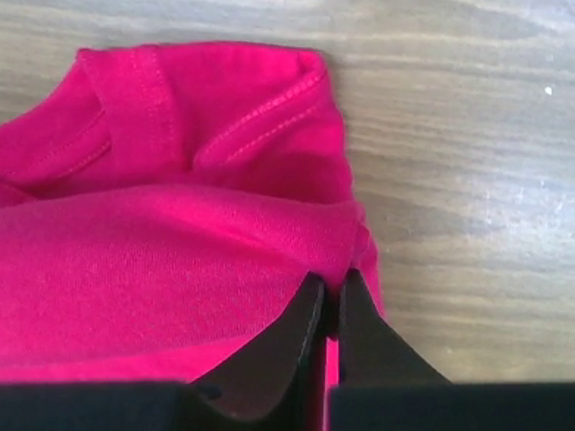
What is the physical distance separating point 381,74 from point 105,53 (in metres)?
0.097

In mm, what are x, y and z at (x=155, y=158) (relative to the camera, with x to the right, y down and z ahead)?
(-47, -21, 215)

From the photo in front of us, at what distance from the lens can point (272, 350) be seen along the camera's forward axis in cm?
9.5

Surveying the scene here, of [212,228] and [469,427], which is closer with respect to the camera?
[469,427]

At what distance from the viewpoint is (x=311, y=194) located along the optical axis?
8.10 inches

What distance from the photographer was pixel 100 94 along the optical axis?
213mm

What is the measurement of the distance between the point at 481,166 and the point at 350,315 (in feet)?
0.386

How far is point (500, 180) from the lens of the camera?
0.207 meters

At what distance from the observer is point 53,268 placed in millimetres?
165

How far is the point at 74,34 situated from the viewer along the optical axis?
0.216m

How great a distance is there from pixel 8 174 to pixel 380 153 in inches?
5.53

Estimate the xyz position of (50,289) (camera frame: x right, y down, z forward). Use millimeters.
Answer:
(-64, 20, 166)

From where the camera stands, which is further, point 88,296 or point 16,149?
point 16,149

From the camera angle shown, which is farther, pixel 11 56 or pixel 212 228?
pixel 11 56

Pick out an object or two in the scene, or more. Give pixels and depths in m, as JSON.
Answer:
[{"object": "collar", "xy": [146, 116], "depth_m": 0.212}]

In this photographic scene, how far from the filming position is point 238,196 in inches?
6.11

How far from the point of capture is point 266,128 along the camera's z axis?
204 millimetres

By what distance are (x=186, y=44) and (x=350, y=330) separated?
0.138 meters
